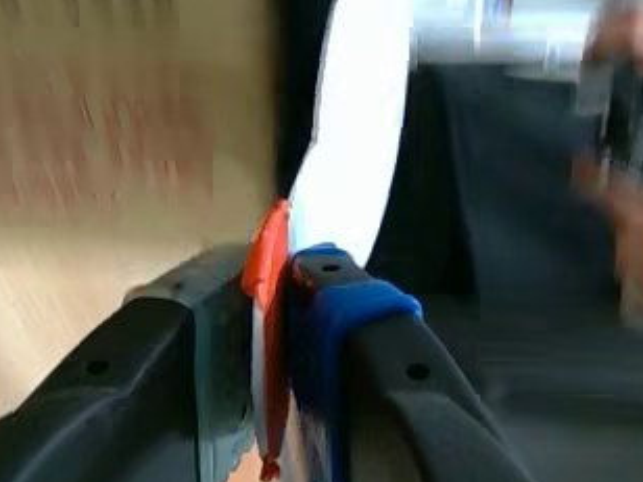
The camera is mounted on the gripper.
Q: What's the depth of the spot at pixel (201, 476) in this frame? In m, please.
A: 0.100 m
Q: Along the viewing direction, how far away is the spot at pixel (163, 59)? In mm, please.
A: 133 mm
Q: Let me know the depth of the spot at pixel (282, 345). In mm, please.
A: 107 mm
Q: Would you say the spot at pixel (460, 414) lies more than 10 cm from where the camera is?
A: No
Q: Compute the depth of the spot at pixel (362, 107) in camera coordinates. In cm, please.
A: 15.7 cm
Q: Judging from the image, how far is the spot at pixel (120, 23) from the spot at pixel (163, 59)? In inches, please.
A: 0.3 in
